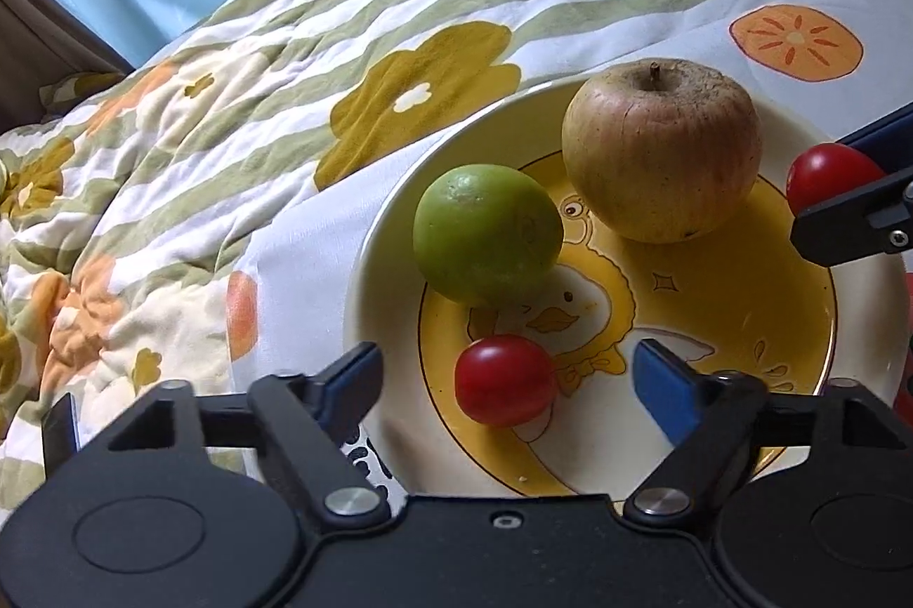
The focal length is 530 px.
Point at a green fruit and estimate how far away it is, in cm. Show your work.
Pixel: (489, 234)
Edges: (412, 231), (563, 241)
Size in the image = sqrt((563 - 412)**2 + (241 - 231)**2) = 151 px
Real size ~ 5.4 cm
Distance from the camera = focal length * real size / size in the image = 530 * 5.4 / 151 = 19.0 cm
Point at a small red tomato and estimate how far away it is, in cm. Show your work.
Pixel: (504, 381)
Edges: (454, 389), (555, 373)
Size in the image = sqrt((555 - 454)**2 + (389 - 373)**2) = 102 px
Real size ~ 3.3 cm
Distance from the camera = focal length * real size / size in the image = 530 * 3.3 / 102 = 17.1 cm
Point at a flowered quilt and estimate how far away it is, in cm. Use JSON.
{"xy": [236, 111], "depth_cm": 71.3}
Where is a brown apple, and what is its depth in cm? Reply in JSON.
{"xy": [661, 149], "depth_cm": 15.7}
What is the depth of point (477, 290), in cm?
17.7
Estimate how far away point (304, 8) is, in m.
0.869
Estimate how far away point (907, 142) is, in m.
0.116
